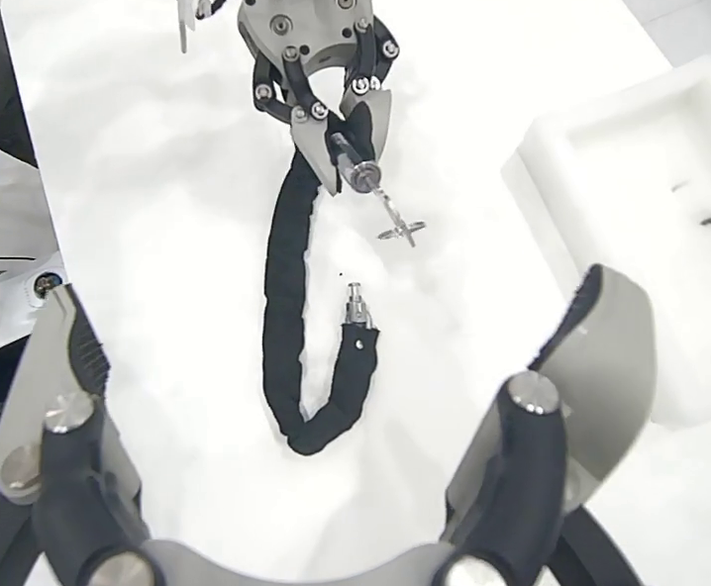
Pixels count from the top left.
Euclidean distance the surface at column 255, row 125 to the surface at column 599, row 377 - 438 millimetres
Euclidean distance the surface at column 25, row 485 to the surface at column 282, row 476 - 350 millimetres
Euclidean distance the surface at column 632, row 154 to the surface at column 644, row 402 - 402 millimetres
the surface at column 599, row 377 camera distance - 83 millimetres
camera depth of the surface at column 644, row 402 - 83 millimetres
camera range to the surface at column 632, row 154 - 410 millimetres
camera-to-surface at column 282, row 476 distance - 403 millimetres
